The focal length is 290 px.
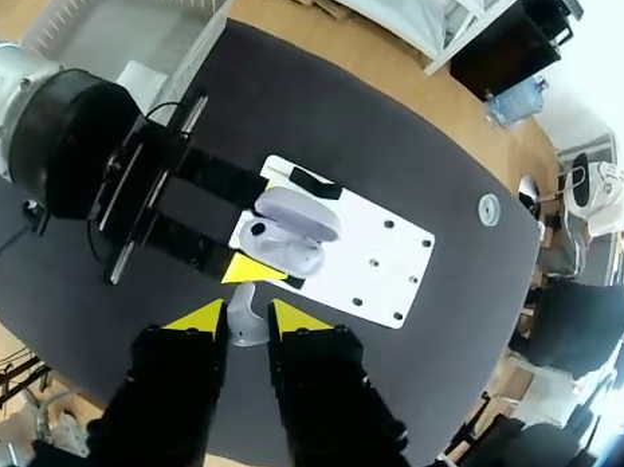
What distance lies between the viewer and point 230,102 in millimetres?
363

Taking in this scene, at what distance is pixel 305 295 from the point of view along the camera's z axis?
38.7 centimetres

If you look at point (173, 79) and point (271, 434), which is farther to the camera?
point (271, 434)

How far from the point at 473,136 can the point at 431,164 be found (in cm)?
129.7

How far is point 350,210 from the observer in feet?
1.320

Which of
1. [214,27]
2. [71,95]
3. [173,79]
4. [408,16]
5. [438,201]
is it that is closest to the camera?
[71,95]

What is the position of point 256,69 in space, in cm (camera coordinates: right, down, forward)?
(-7.5, -24.9, 37.3)

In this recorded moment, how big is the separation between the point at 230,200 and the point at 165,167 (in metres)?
0.043

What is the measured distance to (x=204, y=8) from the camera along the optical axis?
12.79 inches

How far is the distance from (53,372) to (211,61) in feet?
5.451

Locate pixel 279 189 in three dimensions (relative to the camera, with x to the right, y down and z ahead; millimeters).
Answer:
(-17, -23, 149)

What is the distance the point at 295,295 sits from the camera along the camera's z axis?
0.388 m

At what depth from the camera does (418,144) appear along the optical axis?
444 mm

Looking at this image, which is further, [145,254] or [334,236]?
[145,254]

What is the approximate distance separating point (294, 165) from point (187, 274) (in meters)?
0.207

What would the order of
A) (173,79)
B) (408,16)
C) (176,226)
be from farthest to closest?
(408,16), (173,79), (176,226)

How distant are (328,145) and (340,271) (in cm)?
18.1

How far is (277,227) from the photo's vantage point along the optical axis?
0.156m

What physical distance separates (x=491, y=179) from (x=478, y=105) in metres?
1.355

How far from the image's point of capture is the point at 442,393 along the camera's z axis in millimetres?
473

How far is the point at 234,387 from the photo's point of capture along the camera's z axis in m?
0.368

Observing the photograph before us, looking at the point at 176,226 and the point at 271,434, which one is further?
the point at 271,434

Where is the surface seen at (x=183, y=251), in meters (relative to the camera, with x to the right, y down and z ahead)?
(-0.073, 0.012, 0.152)
